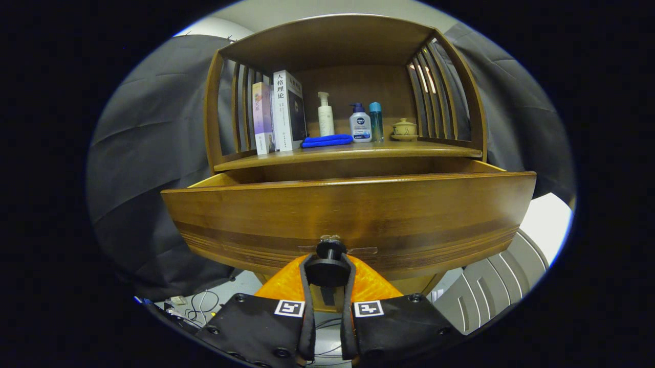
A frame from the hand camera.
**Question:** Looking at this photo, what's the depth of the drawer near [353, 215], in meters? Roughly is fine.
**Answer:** It's about 0.13 m away.

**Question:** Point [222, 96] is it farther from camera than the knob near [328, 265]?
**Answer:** Yes.

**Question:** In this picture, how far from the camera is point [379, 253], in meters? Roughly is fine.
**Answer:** 0.15 m, roughly.

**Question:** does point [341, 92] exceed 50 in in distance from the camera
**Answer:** No.

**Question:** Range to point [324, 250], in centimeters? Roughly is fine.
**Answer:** I'd say 14 cm.

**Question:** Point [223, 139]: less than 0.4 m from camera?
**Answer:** No.

